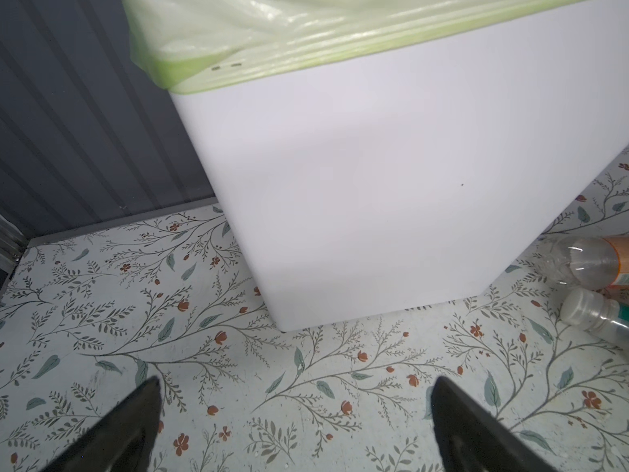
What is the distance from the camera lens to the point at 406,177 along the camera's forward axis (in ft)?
0.559

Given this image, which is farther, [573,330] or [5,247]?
[5,247]

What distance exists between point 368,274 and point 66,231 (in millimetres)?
558

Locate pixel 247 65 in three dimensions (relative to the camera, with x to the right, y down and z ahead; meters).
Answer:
(-0.027, -0.063, 0.107)

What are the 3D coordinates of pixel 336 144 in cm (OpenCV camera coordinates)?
(1.1, -4.4, 14.3)

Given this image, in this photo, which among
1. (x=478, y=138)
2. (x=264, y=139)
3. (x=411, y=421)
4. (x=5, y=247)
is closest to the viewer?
(x=264, y=139)

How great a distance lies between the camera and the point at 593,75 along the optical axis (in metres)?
0.145

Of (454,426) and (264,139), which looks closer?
(454,426)

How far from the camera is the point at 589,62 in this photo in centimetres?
13.8

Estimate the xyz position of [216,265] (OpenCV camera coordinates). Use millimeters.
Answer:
(-148, 41, 398)

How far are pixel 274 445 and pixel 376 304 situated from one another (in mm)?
171

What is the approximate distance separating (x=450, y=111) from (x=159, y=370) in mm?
369

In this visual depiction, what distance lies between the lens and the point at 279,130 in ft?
0.431

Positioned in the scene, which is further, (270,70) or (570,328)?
(570,328)

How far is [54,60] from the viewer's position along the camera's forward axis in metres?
0.311

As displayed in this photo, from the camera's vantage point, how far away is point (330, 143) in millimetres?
142

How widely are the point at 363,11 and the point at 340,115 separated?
0.037 m

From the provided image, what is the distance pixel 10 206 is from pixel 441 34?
64.1 centimetres

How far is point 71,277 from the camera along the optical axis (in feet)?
1.291

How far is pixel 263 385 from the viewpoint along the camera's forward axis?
300mm

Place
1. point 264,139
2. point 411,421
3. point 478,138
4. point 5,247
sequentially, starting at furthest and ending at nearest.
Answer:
point 5,247, point 411,421, point 478,138, point 264,139

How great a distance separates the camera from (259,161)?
0.142 metres

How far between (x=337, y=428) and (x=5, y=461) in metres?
0.351
